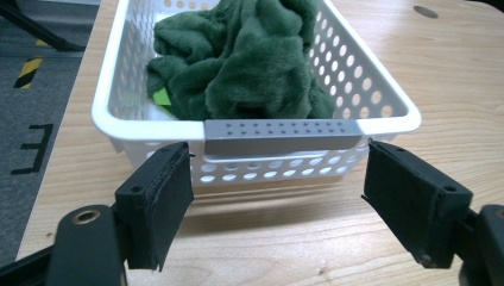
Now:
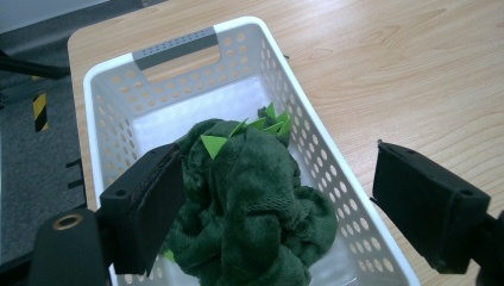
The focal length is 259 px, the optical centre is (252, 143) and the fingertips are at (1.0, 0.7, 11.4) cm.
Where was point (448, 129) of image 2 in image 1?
[433, 101]
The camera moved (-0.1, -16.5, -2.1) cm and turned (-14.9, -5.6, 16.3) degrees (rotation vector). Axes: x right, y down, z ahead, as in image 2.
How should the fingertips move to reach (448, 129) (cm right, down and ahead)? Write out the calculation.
Match in image 1: (433, 101)
Lens distortion: small
With the camera's turn undone = (433, 101) rotated by (14.9, 5.6, -16.3) degrees = (464, -45)
Parallax in y = -45 - 129 = -174 px
Pixels from centre = -45 - 143 = -188 px
Depth = (focal length · move down - pixels from centre · move ahead) / parallax = (259 · (-16.5) - (-188) · (-2.1)) / (-174) = (-4273.5 - 394.8) / (-174) = -4668.3 / (-174) = 26.8 cm
Right of the camera ≈ 20.6 cm
Down from the camera ≈ -1.5 cm
From the fingertips = (right, down, depth) - fingertips = (20.6, -1.5, 26.8) - (1.0, 0.7, 11.4) = (19.6, -2.2, 15.4) cm
Between the fingers? no
